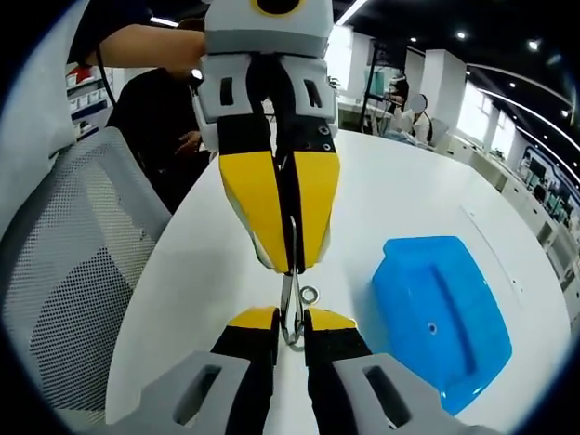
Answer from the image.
Between pixel 389,174 and pixel 231,190, the lens is nearest to pixel 231,190.
Of pixel 306,186 and pixel 274,302, the one farther from the camera is pixel 274,302.
The 3D distance between pixel 306,186 and pixel 344,94 comes to 412.8 cm.
Pixel 359,91 and pixel 274,302 are 421.8 cm apart.
The depth of pixel 359,91 is 317.8 cm.
The actual distance between pixel 231,190 and pixel 355,296 is close to 16.1 cm.
Pixel 344,94 is farther from the camera than pixel 355,296 by 306.4 cm.
